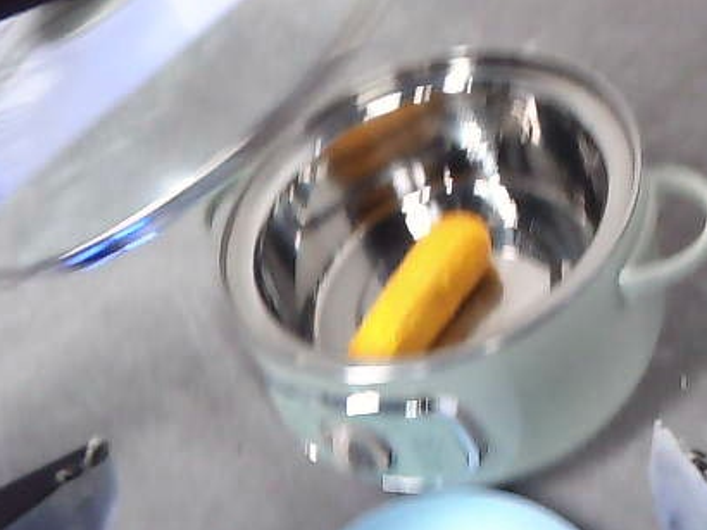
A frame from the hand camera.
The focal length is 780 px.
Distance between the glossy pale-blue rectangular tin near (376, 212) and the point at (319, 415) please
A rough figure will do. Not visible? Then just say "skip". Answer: skip
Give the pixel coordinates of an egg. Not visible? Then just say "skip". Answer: skip
